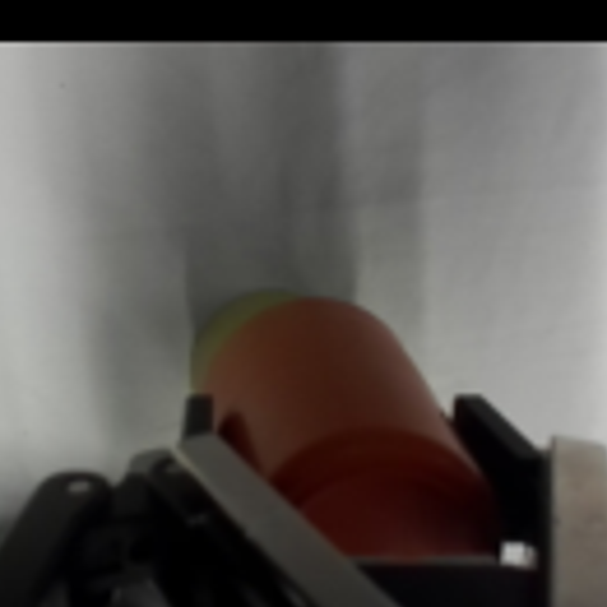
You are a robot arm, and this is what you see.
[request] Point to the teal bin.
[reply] Not in the image.
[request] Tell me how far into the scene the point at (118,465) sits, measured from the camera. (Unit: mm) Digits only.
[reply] 260
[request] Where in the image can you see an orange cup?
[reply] (335,414)
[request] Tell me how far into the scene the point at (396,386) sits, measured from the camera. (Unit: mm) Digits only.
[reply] 134
